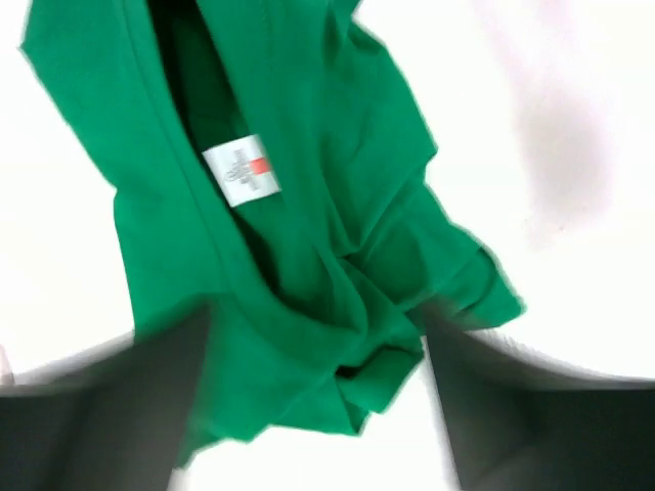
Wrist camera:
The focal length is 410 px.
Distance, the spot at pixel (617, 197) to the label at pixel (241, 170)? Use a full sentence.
A string stretched from the spot at pixel (617, 197) to the label at pixel (241, 170) would measure 221 mm.

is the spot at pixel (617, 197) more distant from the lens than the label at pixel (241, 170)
yes

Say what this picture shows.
The picture shows a rumpled green cloth item with a small white and red label, lying on a white surface between two dark gripper fingers.

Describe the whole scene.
A crumpled piece of green fabric, possibly a garment, lies on a bright white surface, with a small white and red label showing in its folds. Two dark, blurry gripper fingers reach in from the bottom corners, and a faint blurred shadow is at the upper right.

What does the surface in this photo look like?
A plain, bright white surface

